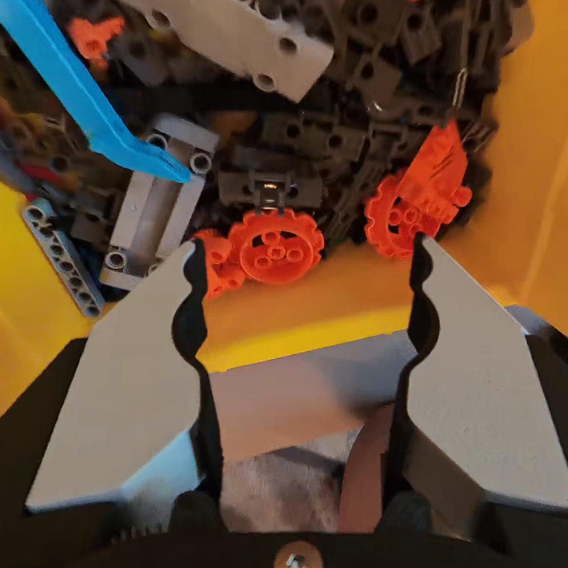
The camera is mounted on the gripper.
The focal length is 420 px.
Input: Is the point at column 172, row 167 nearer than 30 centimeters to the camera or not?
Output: yes
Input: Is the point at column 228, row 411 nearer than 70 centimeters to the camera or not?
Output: yes
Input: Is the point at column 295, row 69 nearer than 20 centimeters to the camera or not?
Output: yes
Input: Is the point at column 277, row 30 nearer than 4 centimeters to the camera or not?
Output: no
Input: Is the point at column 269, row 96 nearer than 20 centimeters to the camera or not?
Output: yes
